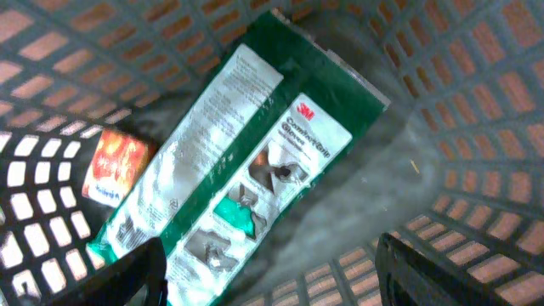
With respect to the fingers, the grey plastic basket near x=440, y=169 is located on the right.
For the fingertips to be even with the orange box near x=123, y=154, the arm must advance 17.4 cm.
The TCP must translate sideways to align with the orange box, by 14.8 cm to the left.
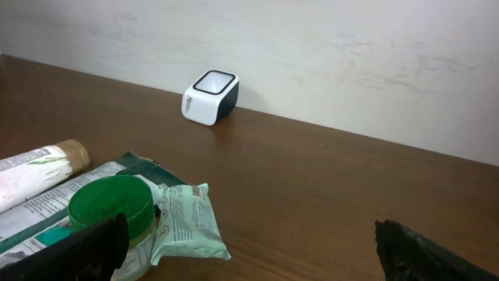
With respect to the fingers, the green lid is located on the left.
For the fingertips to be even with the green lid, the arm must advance 11.1 cm.
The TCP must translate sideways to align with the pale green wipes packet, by 5.9 cm to the left.
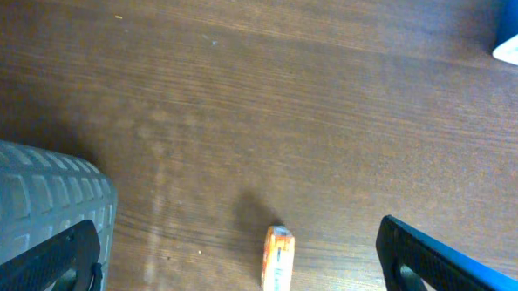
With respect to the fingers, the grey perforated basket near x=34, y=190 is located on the left.
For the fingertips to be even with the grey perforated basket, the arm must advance 6.4 cm.
